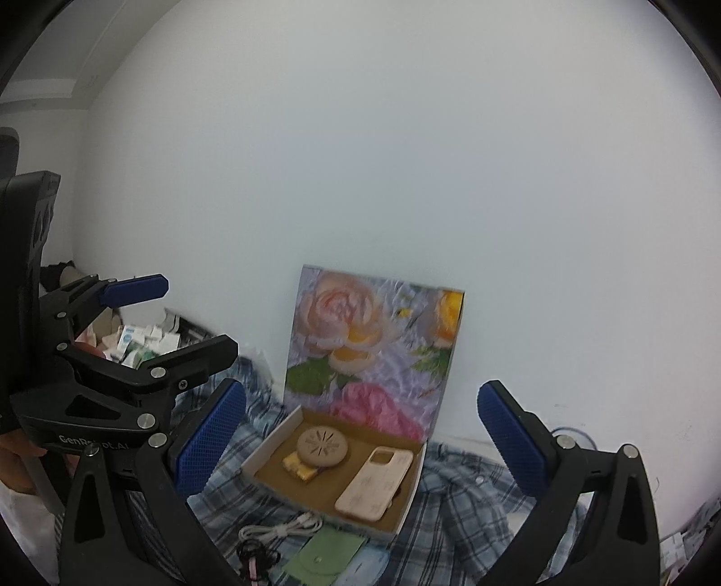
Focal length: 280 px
### I'm trying to figure out if point [379, 319] or point [254, 479] is closer to the camera. Which? Reply in plain English.
Out of point [379, 319] and point [254, 479], closest to the camera is point [254, 479].

### Between the flowered lid at [374, 343] and point [212, 102], which is at greater depth? Reply in plain English.
Of the two, the flowered lid at [374, 343] and point [212, 102], the farther is point [212, 102].

### Camera-wise, point [352, 517] or point [276, 445], which is closer? Reply in plain English.
Comparing point [352, 517] and point [276, 445], the smaller distance from the camera belongs to point [352, 517].

### Depth estimate for point [260, 460], please. Use centimetres. Reply in plain English.
From the look of it, point [260, 460] is 37.1 centimetres from the camera.

### How far does the camera sit from point [531, 430]? Use centimetres. Reply in plain English.
Looking through the camera, point [531, 430] is about 6.8 centimetres away.

